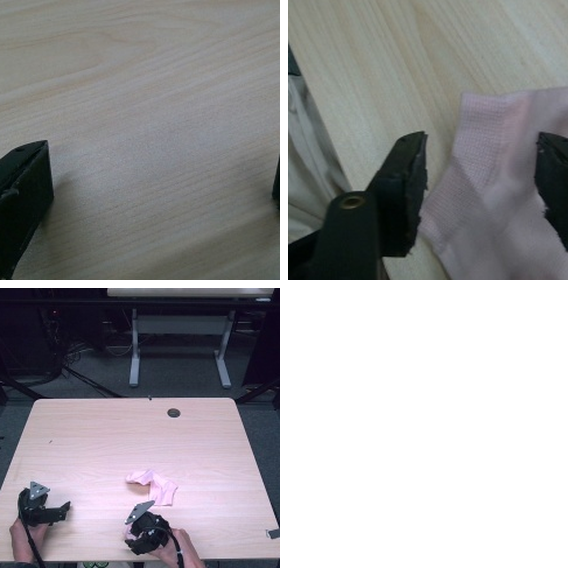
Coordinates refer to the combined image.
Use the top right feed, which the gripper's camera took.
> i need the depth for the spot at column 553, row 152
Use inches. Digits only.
3.1
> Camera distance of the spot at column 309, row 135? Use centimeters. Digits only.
19.2
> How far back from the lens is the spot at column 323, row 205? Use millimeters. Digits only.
189
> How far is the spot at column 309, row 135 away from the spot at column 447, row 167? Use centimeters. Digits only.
11.0
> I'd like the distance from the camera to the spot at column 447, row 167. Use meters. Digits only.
0.124
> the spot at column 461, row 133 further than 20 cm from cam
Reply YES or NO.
NO
